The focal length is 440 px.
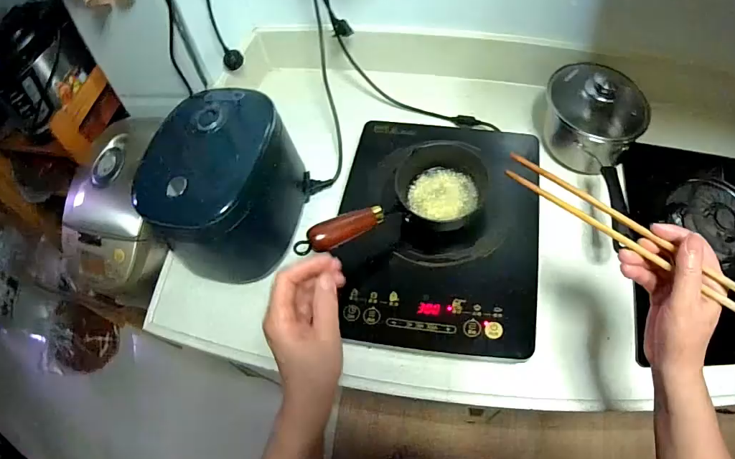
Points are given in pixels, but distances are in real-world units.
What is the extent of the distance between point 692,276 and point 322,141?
60.1cm

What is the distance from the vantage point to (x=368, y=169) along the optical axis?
24.65 inches

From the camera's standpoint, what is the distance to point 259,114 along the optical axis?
56.3 centimetres

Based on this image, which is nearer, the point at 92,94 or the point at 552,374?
the point at 552,374

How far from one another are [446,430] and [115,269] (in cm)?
95.5

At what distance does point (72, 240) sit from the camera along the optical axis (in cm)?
63.3

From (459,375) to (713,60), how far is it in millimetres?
687

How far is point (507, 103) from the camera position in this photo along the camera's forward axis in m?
0.712

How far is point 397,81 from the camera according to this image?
76.7 cm

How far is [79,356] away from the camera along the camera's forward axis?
47.49 inches

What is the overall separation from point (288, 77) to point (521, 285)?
0.583 metres

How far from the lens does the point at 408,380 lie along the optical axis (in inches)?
21.06

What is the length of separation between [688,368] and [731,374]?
260mm

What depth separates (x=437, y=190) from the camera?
0.592m

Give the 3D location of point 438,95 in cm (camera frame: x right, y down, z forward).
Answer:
(12.0, -23.2, 73.7)

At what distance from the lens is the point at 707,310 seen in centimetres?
27.4

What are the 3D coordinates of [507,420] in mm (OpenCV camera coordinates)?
(373, 557, 1135)

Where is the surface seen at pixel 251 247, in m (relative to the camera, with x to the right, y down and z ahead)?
(-0.150, 0.025, 0.557)

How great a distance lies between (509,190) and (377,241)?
0.639 feet

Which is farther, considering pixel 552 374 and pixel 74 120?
pixel 74 120
